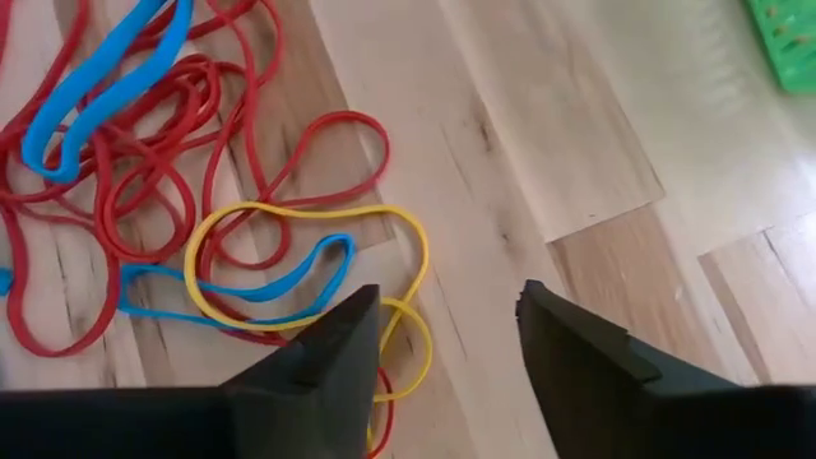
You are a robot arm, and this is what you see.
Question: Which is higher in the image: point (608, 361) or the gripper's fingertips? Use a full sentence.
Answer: In the image, the gripper's fingertips appear higher than point (608, 361).

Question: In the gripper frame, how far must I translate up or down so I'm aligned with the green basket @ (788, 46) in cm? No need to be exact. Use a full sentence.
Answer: In the eye-in-hand camera, the up/down gap between the gripper's aim and the green basket is 6cm up.

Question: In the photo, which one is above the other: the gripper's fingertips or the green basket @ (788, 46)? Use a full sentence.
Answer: In the photo, the green basket @ (788, 46) is above the gripper's fingertips.

